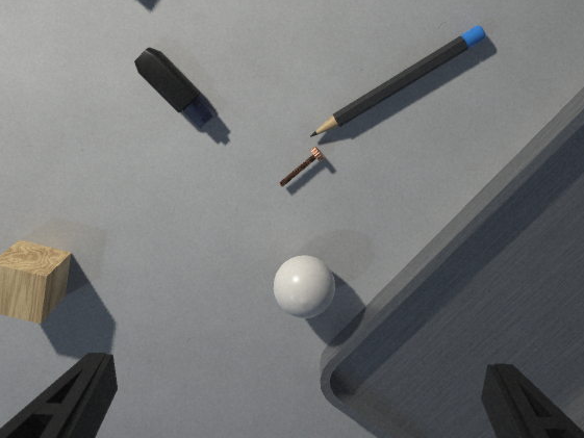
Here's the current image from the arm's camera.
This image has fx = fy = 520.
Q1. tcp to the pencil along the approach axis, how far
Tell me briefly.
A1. That'd be 196 mm.

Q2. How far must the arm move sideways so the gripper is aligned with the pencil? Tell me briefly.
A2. Roughly 58 mm right.

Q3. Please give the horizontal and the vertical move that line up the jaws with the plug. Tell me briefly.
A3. Jog 77 mm left and 43 mm up.

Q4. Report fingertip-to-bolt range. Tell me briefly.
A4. I'd put it at 195 mm.

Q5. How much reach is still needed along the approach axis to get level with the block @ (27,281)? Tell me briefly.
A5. Still 163 mm.

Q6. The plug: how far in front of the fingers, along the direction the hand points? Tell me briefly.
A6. Something like 192 mm.

